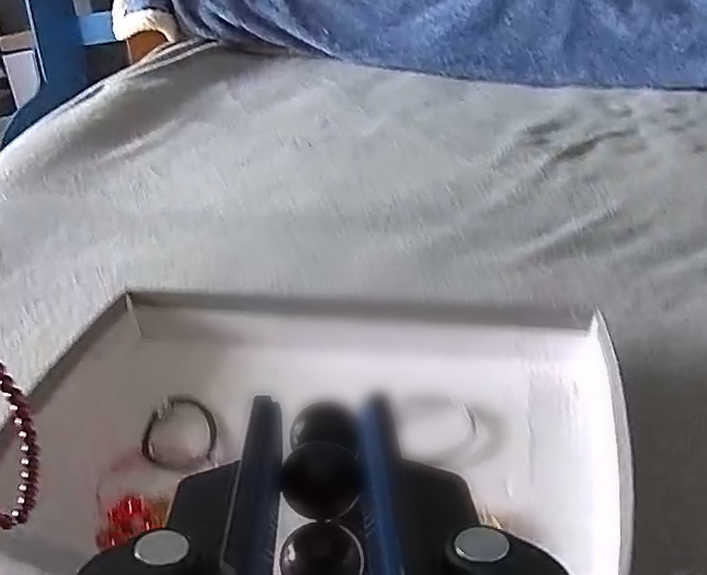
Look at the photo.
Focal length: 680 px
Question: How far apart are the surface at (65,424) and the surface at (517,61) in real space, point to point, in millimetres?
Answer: 779

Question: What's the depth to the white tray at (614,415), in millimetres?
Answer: 291

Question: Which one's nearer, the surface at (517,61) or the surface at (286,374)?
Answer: surface at (286,374)

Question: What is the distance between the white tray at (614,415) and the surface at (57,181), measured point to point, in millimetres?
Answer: 589

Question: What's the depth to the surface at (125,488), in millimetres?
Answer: 320

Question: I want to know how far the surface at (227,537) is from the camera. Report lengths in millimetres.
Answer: 78

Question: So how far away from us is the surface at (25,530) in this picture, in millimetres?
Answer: 255

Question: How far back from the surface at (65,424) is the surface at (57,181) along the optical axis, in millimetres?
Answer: 304

